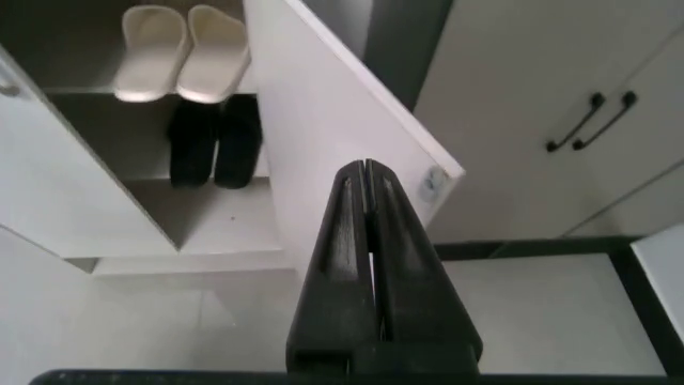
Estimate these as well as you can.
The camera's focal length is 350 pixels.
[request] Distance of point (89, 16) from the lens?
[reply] 53.8 cm
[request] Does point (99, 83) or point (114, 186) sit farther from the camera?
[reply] point (114, 186)
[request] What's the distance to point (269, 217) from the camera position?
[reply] 95.2 cm
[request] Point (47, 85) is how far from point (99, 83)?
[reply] 7.0 cm
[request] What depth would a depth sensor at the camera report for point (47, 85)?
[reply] 49.7 cm
